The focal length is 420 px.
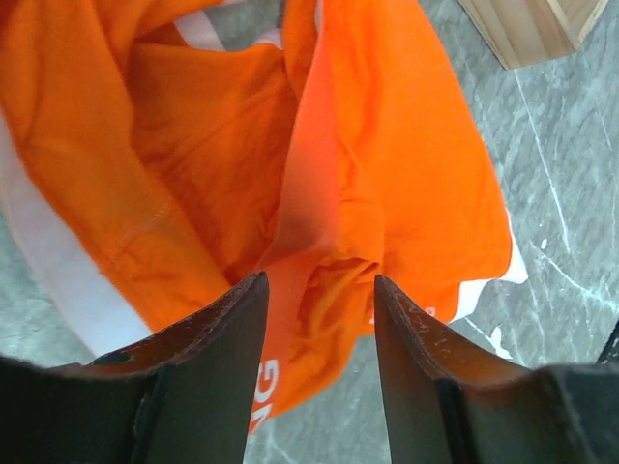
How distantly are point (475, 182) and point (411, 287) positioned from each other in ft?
0.232

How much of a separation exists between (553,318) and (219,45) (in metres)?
0.307

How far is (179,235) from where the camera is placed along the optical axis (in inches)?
7.07

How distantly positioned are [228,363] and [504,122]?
25.2 cm

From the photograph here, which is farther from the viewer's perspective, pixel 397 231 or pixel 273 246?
pixel 397 231

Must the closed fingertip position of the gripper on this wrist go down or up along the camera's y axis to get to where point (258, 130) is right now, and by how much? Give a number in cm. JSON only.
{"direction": "up", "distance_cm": 6.7}

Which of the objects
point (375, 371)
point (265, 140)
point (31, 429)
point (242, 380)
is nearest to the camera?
point (31, 429)

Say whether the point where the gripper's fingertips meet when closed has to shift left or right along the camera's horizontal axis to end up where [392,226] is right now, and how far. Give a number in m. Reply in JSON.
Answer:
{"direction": "right", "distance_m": 0.040}

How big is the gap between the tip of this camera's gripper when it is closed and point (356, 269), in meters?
0.049

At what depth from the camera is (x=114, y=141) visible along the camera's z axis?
0.518ft

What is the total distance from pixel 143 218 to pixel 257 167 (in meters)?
0.058

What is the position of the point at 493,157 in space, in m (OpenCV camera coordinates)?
(0.124, -0.050, 0.272)

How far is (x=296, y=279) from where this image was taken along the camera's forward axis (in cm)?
19.2

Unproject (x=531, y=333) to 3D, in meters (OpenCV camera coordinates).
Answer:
(0.171, 0.079, 0.309)

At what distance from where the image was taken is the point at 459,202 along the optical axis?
0.230 metres

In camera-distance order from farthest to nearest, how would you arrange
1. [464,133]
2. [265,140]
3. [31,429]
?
[464,133] > [265,140] > [31,429]

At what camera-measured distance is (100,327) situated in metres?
0.188

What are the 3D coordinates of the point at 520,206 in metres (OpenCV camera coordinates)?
(0.151, -0.018, 0.288)

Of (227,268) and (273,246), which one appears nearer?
(273,246)

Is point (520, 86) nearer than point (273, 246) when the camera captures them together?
No

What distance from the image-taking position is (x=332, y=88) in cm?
17.3

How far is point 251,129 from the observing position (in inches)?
7.92

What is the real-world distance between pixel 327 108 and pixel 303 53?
34mm

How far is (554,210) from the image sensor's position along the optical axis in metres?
0.304

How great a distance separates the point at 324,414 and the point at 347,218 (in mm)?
124

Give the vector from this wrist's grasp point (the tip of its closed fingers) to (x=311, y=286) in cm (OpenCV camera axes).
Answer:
(-0.3, 0.8, 5.1)

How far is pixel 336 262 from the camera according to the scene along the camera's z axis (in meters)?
0.195
